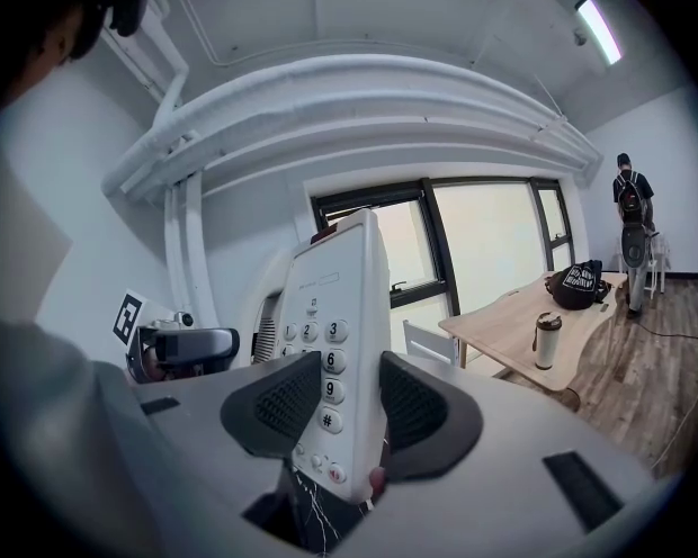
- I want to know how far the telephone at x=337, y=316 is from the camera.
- 10.7 cm
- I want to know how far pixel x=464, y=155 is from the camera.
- 96.2 cm
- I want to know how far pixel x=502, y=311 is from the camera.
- 84.5 cm
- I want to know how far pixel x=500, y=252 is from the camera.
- 134.7 cm
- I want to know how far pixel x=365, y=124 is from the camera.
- 80.0 cm
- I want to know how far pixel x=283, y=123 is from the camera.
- 60.9 cm
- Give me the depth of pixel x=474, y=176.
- 126.3 cm
